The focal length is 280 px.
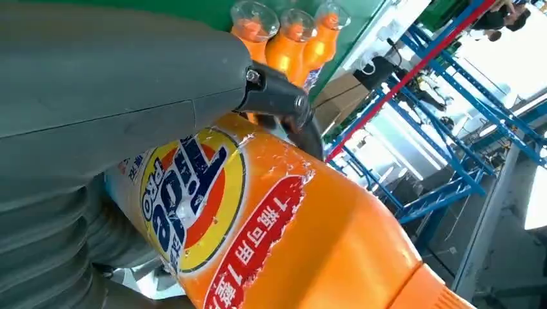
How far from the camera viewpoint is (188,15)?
302 mm

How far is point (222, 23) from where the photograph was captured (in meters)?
0.35
